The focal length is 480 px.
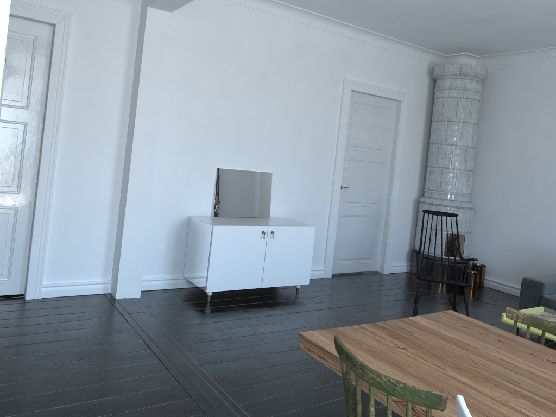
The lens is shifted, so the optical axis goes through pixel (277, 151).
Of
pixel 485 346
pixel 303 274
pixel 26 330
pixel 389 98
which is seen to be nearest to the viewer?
pixel 485 346

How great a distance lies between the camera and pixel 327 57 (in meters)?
5.75

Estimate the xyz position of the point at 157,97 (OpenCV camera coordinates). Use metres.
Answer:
(-1.11, -0.50, 4.40)

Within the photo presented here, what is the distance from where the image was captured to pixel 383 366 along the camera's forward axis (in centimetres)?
175

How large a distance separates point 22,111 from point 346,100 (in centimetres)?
356

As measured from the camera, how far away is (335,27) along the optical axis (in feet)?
18.9

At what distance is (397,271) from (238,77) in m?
3.53

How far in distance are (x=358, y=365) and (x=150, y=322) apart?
2720mm

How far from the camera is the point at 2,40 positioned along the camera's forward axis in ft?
6.34

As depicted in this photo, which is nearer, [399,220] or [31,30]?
[31,30]

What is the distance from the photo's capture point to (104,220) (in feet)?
14.4

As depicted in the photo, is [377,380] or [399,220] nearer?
[377,380]

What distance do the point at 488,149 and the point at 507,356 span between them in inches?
197

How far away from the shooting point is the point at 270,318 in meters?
4.23

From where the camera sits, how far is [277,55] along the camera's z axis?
5353 millimetres

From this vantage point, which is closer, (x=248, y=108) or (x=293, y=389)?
(x=293, y=389)

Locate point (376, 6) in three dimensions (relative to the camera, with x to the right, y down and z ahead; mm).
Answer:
(1031, -1520, 5002)

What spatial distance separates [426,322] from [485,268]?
14.7 ft

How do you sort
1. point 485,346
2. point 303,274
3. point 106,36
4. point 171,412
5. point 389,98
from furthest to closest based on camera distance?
point 389,98 → point 303,274 → point 106,36 → point 171,412 → point 485,346

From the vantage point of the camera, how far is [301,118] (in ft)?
18.3

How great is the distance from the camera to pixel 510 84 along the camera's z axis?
634 cm

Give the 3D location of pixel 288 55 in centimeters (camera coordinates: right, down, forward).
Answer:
(12, -109, 543)

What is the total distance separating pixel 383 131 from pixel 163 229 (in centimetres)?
324
